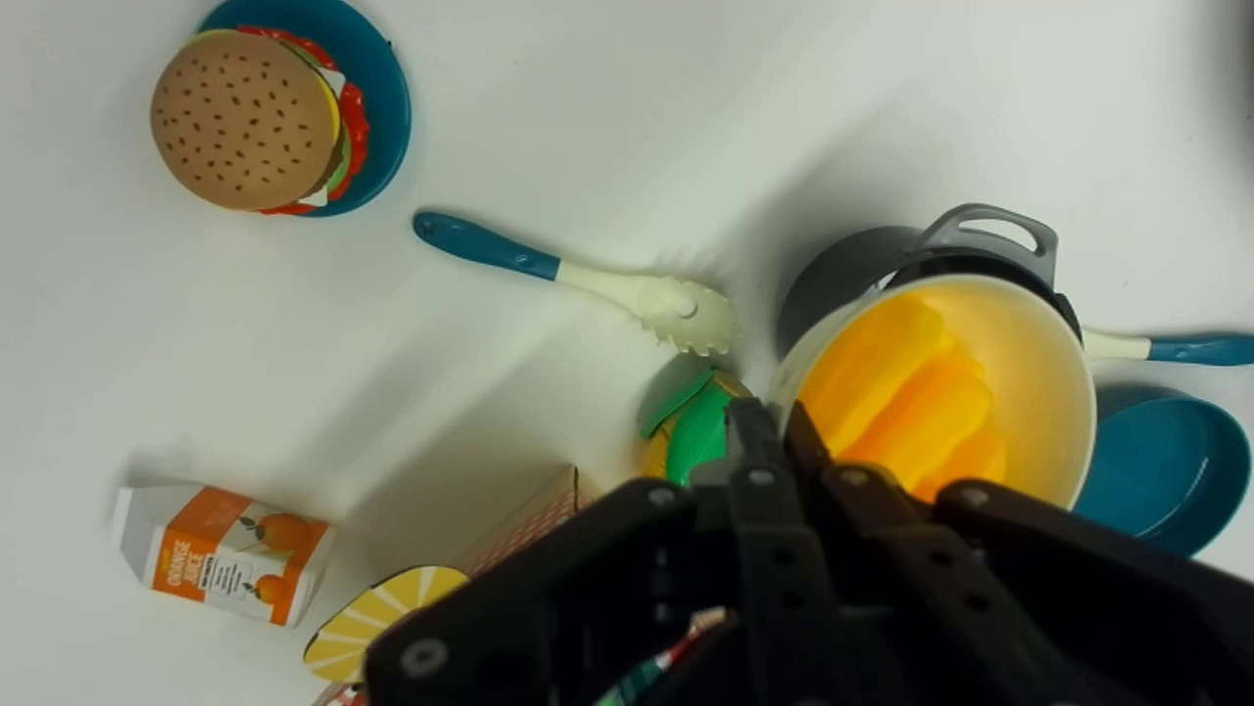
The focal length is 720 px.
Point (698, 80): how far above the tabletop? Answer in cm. ~0.0 cm
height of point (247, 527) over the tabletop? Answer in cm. ~2.7 cm
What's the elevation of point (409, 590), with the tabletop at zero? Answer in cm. ~11.2 cm
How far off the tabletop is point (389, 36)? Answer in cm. ~0.0 cm
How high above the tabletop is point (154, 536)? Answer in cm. ~4.1 cm
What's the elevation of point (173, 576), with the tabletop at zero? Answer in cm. ~4.4 cm
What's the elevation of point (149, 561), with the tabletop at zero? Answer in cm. ~4.1 cm
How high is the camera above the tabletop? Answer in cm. ~36.1 cm
